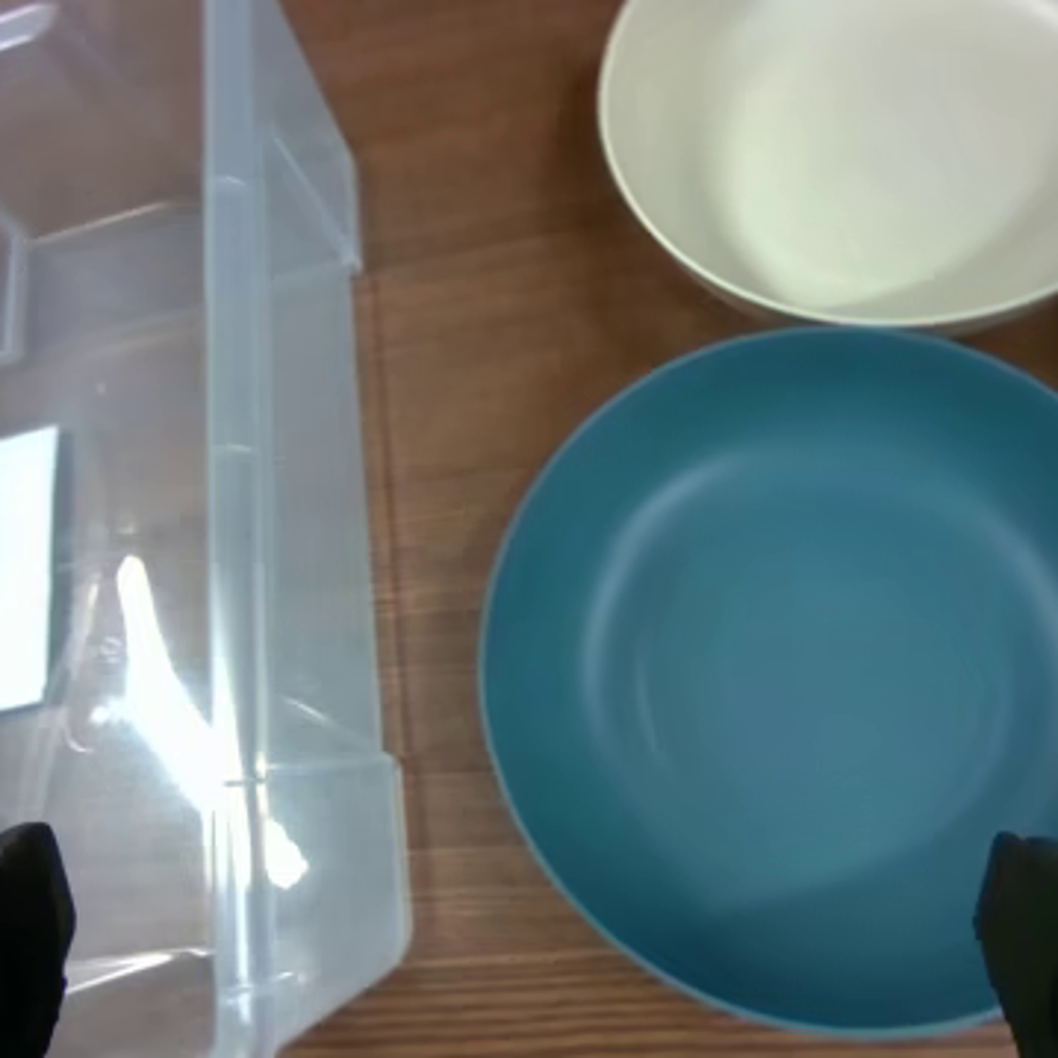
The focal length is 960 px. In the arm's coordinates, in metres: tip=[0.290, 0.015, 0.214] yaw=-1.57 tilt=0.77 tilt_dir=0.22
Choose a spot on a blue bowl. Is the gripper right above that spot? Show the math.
Blue bowl: pixel (847, 658)
Where the gripper would land: (698, 852)
Error right in the picture ≈ 0.050 m
Error up in the picture ≈ 0.060 m
Picture right, in the arm's axes = (cos(yaw), sin(yaw)) = (cos(-1.57), sin(-1.57)) = (0.001, -1.000)
Picture up, in the arm's axes = (-sin(yaw), cos(yaw)) = (1.000, 0.001)
Move = error right * picture right + error up * picture up = 0.050 * (0.001, -1.000) + 0.060 * (1.000, 0.001) = (0.060, -0.050) m
New position = tip + move = (0.290, 0.015) + (0.060, -0.050) = (0.350, -0.035) m
Distance to move = sqrt(0.060^2 + (-0.050)^2) = 0.078 m
Lined up (within 0.02 m)? 0.078 >= 0.02, so no
